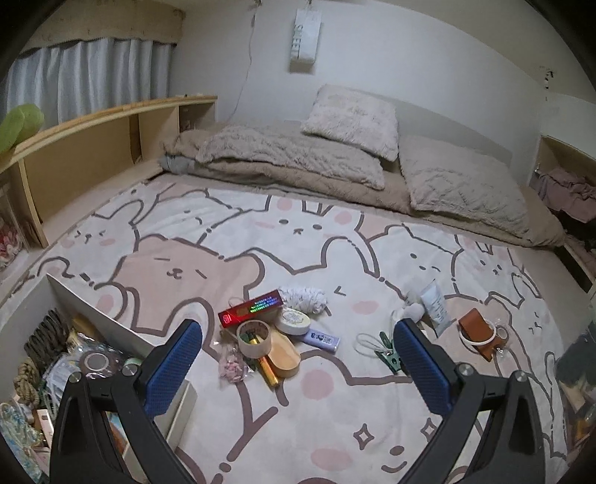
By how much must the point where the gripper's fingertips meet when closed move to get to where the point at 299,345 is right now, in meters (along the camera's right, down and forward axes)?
(0.006, 0.096, 0.188)

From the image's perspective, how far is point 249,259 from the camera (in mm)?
459

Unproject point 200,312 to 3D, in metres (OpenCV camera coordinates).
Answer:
(-0.155, 0.093, 0.344)

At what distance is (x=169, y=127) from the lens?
2.493 ft

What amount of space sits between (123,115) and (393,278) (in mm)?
896

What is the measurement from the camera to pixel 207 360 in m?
0.279

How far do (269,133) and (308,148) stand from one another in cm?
15.1

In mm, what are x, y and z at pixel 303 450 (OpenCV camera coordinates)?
(9, 223, 192)

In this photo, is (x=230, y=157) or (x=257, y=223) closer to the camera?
(x=257, y=223)

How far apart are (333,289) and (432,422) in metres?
0.285

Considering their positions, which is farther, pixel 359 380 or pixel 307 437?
pixel 359 380

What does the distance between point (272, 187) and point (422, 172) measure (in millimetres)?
563

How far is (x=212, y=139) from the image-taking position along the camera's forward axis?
72.2cm

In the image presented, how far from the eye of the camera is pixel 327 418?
22.7 centimetres

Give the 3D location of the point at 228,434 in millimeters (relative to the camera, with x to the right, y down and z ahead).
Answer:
(-78, 208, 199)

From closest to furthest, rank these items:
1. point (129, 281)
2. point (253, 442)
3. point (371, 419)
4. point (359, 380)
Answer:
point (253, 442) → point (371, 419) → point (359, 380) → point (129, 281)

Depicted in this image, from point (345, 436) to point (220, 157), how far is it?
823mm

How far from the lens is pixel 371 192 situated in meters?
0.716

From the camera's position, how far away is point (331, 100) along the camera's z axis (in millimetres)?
771

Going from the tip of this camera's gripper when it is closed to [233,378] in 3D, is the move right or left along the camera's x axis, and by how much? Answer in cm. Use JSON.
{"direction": "left", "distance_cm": 8.0}

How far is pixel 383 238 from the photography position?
1.838 feet

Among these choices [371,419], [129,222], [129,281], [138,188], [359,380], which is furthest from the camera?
[138,188]

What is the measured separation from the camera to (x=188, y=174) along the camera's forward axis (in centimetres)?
75.4

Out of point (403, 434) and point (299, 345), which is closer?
point (403, 434)

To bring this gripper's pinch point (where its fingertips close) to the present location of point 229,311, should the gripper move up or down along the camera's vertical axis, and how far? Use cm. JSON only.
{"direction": "down", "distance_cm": 3.9}

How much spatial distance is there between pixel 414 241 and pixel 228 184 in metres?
0.603

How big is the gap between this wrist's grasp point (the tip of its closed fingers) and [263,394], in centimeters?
19.0
